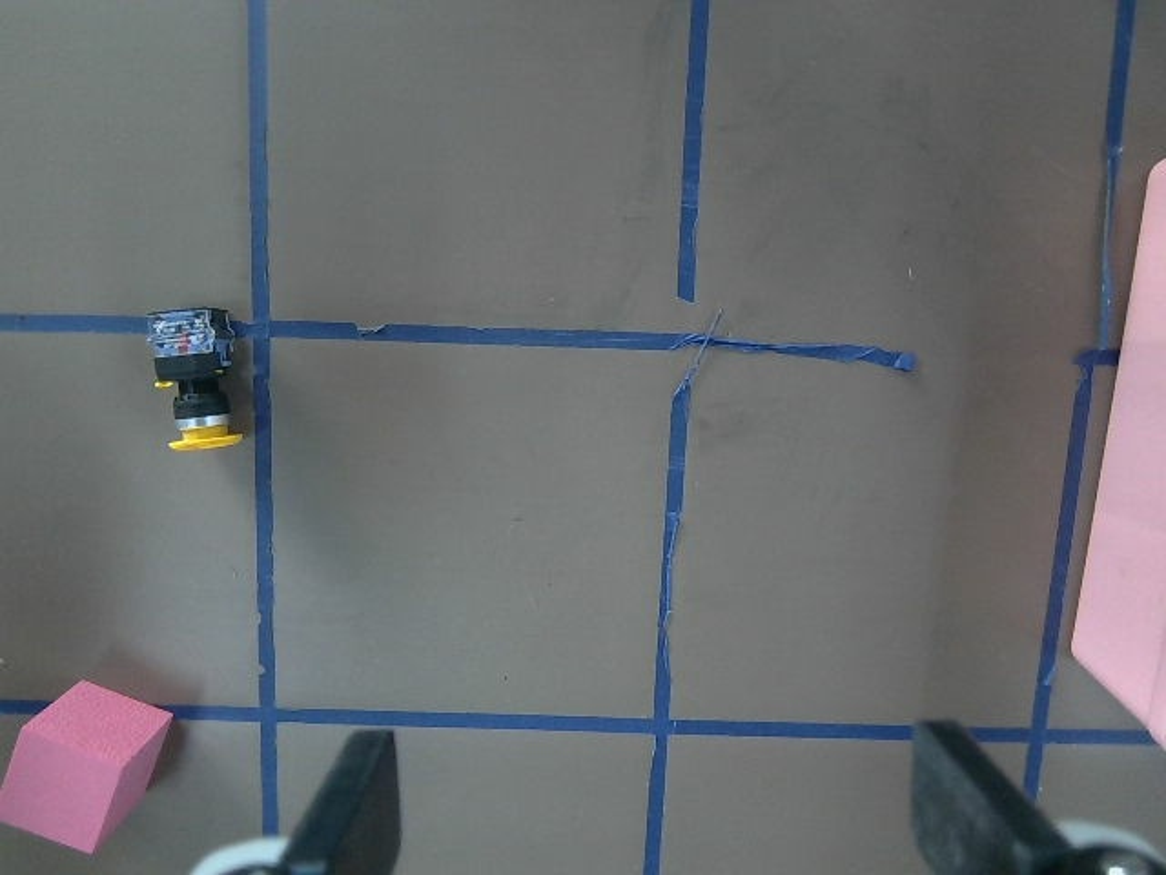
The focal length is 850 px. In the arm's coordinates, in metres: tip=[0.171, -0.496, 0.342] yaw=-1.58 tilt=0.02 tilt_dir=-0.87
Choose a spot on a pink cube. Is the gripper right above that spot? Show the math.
Pink cube: at (86, 751)
Where the gripper would land: (603, 485)
Error right in the picture ≈ -0.288 m
Error up in the picture ≈ -0.134 m
Picture right, in the arm's axes = (cos(yaw), sin(yaw)) = (cos(-1.58), sin(-1.58)) = (-0.009, -1.000)
Picture up, in the arm's axes = (-sin(yaw), cos(yaw)) = (1.000, -0.009)
Move = error right × picture right + error up × picture up = -0.288 × (-0.009, -1.000) + (-0.134) × (1.000, -0.009) = (-0.131, 0.289) m
New position = tip + move = (0.171, -0.496) + (-0.131, 0.289) = (0.040, -0.207) m
Length of the move = √((-0.131)² + 0.289²) = 0.317 m
Lined up (within 0.02 m)? 0.317 ≥ 0.02, so no
